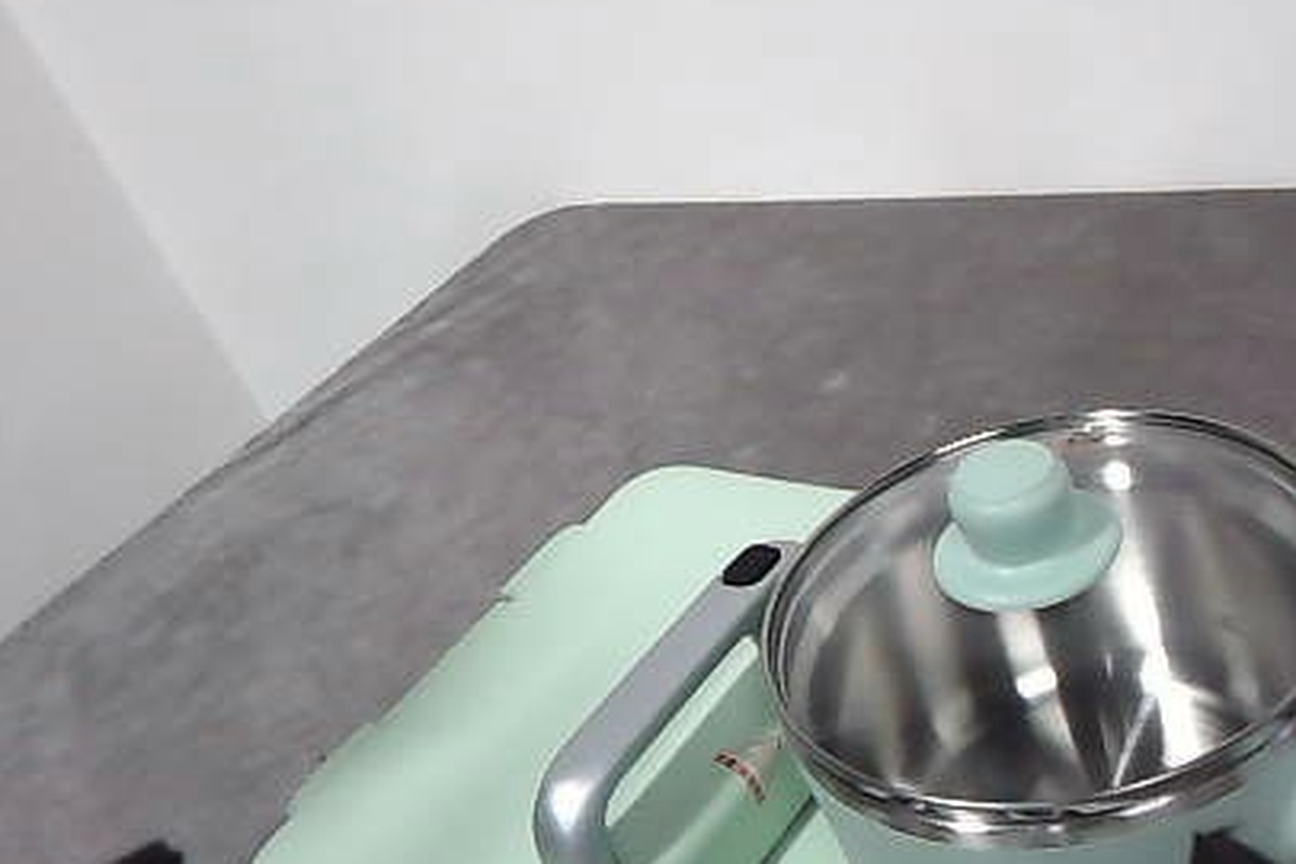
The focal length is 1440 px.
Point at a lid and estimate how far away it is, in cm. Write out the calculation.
Pixel: (1038, 641)
Opposite edges: (1007, 430), (1124, 816)
Apparent size = sqrt((1124 - 1007)^2 + (816 - 430)^2) = 403 px
True size ≈ 10.6 cm
Depth = focal length * true size / apparent size = 1440 * 10.6 / 403 = 37.9 cm
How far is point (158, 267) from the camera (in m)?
1.577
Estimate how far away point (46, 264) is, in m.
1.488
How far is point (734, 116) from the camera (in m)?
1.007
